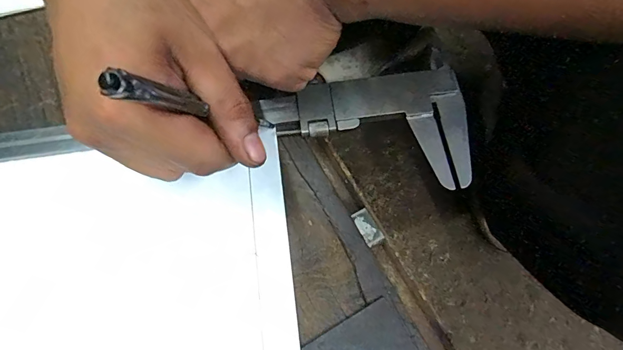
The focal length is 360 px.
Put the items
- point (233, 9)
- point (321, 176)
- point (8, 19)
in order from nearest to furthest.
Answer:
1. point (233, 9)
2. point (321, 176)
3. point (8, 19)

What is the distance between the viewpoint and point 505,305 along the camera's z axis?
0.487 meters

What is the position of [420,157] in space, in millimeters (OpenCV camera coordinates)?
(169, -26, 558)

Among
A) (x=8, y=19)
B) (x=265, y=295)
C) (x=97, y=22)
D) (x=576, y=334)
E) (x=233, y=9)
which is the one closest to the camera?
(x=97, y=22)

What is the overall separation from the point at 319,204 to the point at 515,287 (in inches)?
15.74

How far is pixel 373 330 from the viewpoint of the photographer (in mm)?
204

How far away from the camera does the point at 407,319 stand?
20.7 cm

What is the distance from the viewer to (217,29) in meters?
0.193

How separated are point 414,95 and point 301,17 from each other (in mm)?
107

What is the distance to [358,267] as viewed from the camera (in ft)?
0.713

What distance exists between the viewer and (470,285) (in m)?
0.501

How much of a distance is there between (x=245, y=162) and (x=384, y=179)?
42.0cm

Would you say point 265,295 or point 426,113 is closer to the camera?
point 265,295

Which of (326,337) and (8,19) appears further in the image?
(8,19)

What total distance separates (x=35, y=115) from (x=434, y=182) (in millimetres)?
473

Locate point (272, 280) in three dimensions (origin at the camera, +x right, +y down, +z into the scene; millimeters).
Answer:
(-23, 62, 214)

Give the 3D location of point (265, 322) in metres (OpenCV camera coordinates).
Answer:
(-0.026, 0.084, 0.206)

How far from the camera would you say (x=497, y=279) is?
500mm

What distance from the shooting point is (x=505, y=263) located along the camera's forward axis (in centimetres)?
50.6

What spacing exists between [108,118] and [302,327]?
0.145m

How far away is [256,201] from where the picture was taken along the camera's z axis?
232 millimetres

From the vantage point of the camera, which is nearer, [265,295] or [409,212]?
[265,295]

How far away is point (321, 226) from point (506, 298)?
15.44 inches
